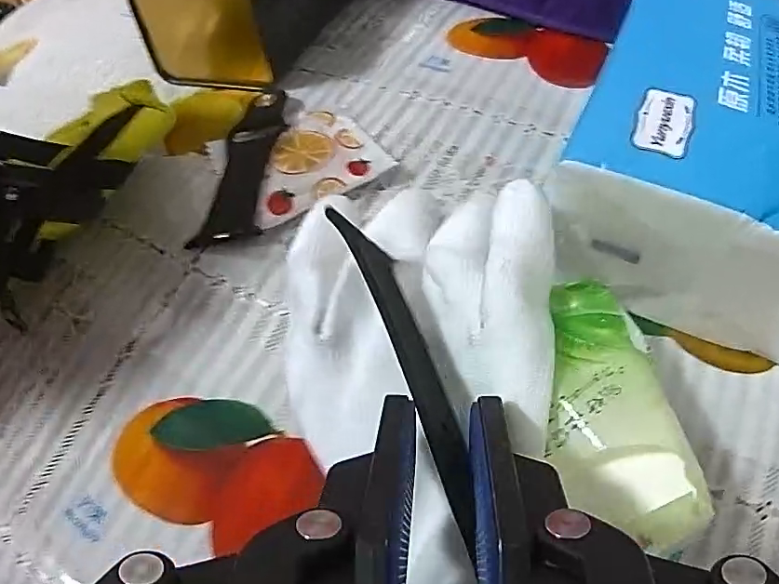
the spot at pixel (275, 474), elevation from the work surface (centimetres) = 0.0
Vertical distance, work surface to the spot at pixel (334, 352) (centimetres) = 2.6
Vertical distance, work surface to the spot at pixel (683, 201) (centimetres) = 5.3
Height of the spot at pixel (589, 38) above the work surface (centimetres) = 0.0
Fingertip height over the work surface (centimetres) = 2.9
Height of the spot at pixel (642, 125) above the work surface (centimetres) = 5.7
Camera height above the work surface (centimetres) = 15.5
